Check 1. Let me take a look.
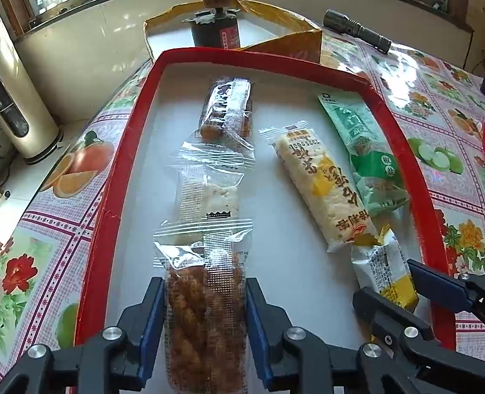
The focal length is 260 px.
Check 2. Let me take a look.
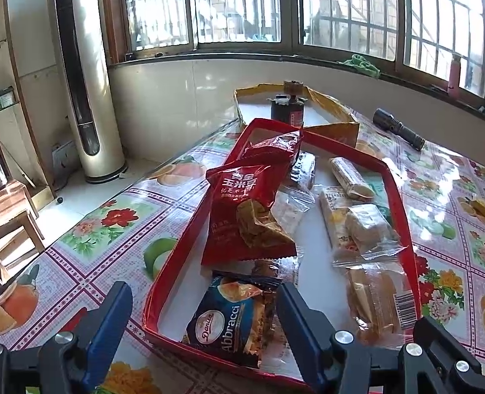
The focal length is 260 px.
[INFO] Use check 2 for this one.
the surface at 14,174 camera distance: 52.5 in.
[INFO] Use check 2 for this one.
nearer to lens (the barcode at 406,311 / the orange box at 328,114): The barcode.
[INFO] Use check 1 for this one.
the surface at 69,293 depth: 4.6 in.
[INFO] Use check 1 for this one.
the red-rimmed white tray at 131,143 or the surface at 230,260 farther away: The red-rimmed white tray at 131,143.
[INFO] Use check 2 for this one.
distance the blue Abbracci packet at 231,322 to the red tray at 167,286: 2.2 in.
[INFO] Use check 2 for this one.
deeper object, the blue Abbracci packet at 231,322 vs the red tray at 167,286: The red tray.
